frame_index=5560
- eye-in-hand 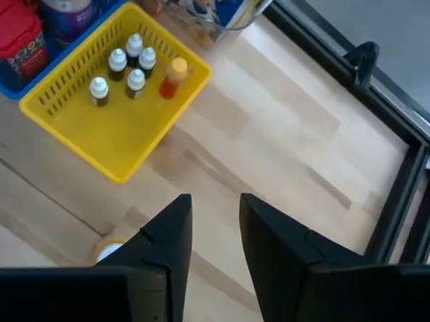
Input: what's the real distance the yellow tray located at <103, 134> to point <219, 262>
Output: Around 18.9 cm.
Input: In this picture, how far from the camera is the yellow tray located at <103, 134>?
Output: The camera is 30.6 cm from the yellow tray located at <103, 134>.
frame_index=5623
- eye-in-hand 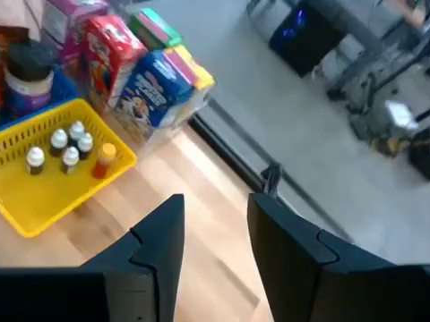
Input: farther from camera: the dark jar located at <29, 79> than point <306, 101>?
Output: No
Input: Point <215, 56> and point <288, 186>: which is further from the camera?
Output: That's point <215, 56>.
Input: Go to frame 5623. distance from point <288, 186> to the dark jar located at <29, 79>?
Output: approx 176.3 cm
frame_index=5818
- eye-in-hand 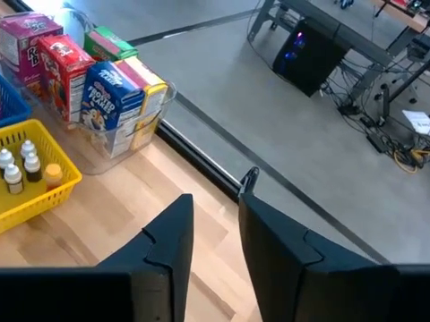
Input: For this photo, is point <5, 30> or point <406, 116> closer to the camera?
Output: Point <5, 30>, it seems.
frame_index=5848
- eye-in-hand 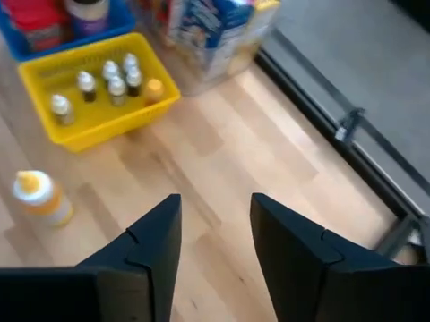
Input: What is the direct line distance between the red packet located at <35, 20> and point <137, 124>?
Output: approx 15.6 cm
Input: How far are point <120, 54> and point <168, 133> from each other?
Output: Best guess: 12.3 cm.
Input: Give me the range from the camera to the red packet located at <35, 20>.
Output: Around 30.3 cm.
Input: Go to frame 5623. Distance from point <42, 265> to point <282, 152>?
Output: My estimate is 187.0 cm.
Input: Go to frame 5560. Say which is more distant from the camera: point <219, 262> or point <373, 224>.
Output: Looks like point <373, 224>.
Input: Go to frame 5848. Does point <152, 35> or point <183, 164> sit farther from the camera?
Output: It would be point <152, 35>.
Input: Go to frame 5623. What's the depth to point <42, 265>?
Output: About 30.1 cm.
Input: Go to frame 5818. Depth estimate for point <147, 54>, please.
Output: The camera is 220.7 cm from point <147, 54>.
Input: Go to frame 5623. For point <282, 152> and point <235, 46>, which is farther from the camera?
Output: Point <235, 46> lies farther out.
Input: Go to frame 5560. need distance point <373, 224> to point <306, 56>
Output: It's about 25.2 cm.
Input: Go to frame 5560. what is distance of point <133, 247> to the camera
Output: Depth: 6.5 cm.
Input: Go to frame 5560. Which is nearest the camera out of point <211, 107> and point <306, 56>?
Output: That's point <211, 107>.
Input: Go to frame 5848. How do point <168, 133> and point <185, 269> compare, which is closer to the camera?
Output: Going with point <185, 269>.
